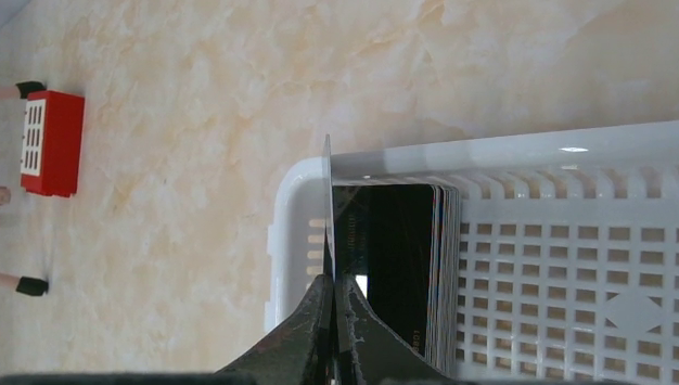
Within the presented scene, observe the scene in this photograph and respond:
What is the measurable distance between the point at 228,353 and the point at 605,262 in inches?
8.84

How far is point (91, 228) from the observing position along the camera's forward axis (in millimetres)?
440

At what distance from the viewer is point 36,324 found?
522mm

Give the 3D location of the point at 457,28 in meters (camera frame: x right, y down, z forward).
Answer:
(0.051, -0.071, 0.206)

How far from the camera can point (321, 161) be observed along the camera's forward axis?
0.200 m

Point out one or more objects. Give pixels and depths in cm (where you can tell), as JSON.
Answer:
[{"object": "tray", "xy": [648, 141], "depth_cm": 12.1}, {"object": "thin card", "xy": [329, 194]}]

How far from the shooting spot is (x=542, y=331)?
0.550ft

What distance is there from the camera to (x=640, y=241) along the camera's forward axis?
0.151 metres

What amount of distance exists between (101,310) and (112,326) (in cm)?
2.4

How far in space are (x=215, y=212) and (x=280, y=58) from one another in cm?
10.8

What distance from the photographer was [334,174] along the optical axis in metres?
0.200

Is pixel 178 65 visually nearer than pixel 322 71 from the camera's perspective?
No

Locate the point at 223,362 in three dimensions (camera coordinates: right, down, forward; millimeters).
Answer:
(-74, 109, 295)

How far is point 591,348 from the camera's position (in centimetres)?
15.7

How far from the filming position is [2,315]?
60.7 cm

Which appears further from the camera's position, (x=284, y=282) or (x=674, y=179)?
(x=284, y=282)

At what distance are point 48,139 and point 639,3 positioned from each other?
475 mm

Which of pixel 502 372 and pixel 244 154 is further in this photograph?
pixel 244 154
